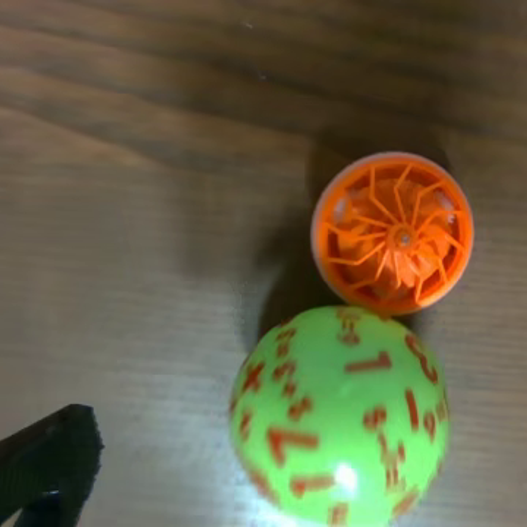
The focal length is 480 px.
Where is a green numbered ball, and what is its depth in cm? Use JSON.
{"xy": [338, 401], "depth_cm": 11.7}
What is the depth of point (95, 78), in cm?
16.3
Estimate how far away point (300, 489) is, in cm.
11.9
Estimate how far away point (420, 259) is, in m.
0.147
